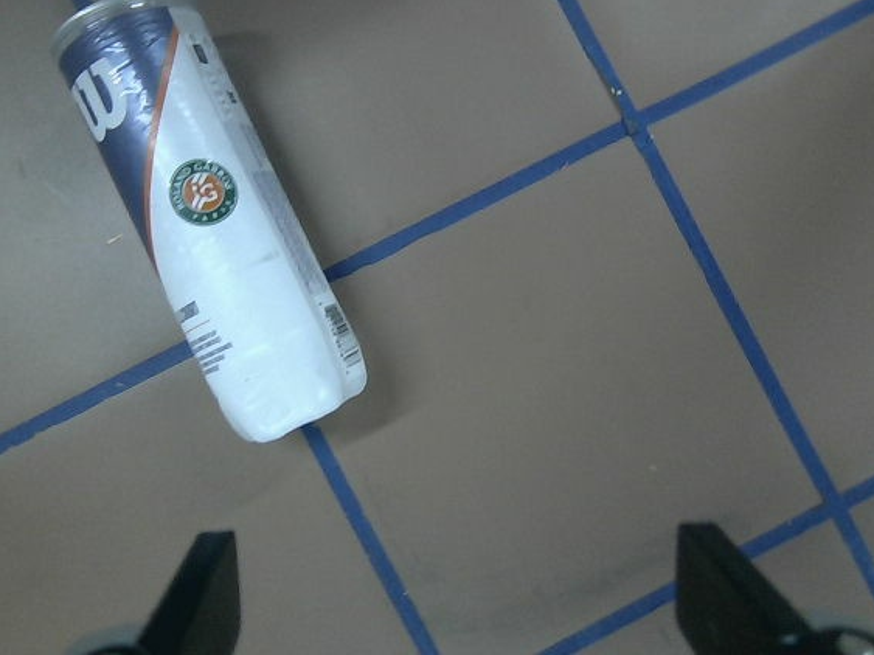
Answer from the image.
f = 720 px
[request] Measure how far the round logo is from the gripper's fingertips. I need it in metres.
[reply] 0.217m.
